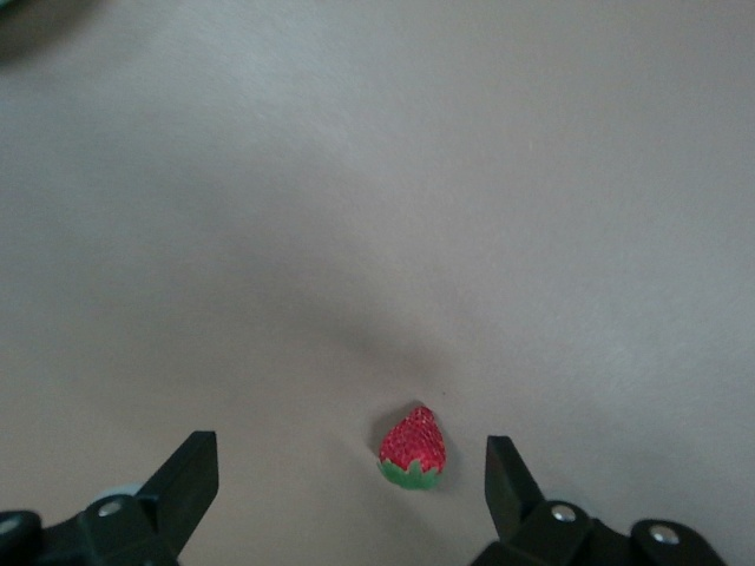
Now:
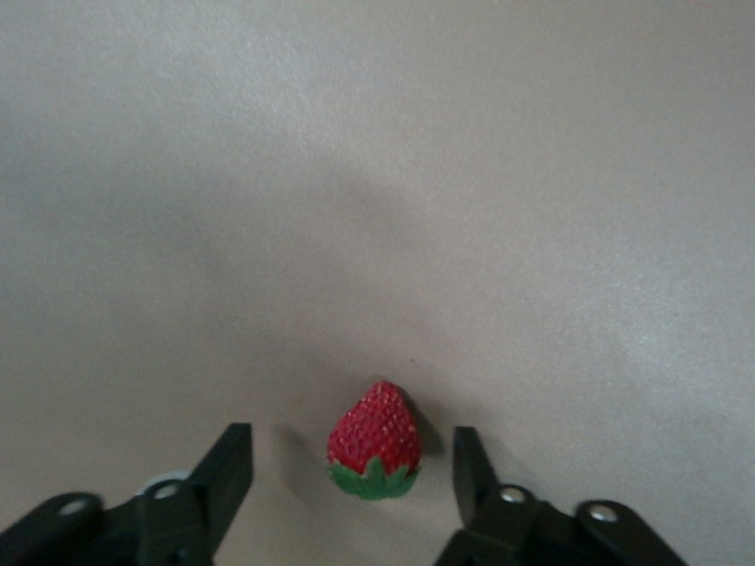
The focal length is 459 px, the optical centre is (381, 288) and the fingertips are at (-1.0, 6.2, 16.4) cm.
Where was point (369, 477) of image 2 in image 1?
[410, 474]
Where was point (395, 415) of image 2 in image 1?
[430, 432]
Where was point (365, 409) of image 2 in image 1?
[409, 426]
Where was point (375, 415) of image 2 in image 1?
[417, 431]
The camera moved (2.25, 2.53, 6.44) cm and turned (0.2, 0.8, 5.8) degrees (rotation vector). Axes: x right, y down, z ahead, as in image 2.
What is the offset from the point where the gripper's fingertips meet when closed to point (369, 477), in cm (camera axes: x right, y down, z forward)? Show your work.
In image 1: (410, 474)
Lens distortion: small
Corrected for the turn = (410, 474) rotated by (-0.2, -0.8, -5.8) degrees = (422, 472)
Disparity in x = 422 - 369 = 53 px
Pixels from centre = 422 - 381 = 41 px
Depth = (focal length × move right - pixels from centre × move ahead) / disparity = (459 × 2.25 - 41 × 6.44) / 53 = (1032.75 - 264.04) / 53 = 768.71 / 53 = 14.5 cm
Right of the camera = (x - centre x) × depth / focal length = (369 - 381) × 14.5 / 459 = -0.4 cm
Down from the camera = (y - centre y) × depth / focal length = (477 - 288) × 14.5 / 459 = 6.0 cm
From the fingertips = (right, down, depth) - fingertips = (-0.4, 6.0, 14.5) - (-1.0, 6.2, 16.4) = (0.6, -0.2, -1.9) cm
If I closed now, would that point be between the fingertips? yes
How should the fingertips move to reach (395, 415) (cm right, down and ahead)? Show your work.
In image 1: (430, 432)
Lens distortion: small
Corrected for the turn = (430, 432) rotated by (-0.2, -0.8, -5.8) degrees = (438, 428)
Disparity in x = 438 - 395 = 43 px
Pixels from centre = 438 - 381 = 57 px
Depth = (focal length × move right - pixels from centre × move ahead) / disparity = (459 × 2.25 - 57 × 6.44) / 43 = (1032.75 - 367.08) / 43 = 665.67 / 43 = 15.5 cm
Right of the camera = (x - centre x) × depth / focal length = (395 - 381) × 15.5 / 459 = 0.5 cm
Down from the camera = (y - centre y) × depth / focal length = (415 - 288) × 15.5 / 459 = 4.3 cm
From the fingertips = (right, down, depth) - fingertips = (0.5, 4.3, 15.5) - (-1.0, 6.2, 16.4) = (1.5, -1.9, -0.9) cm
If I closed now, would that point be between the fingertips? no
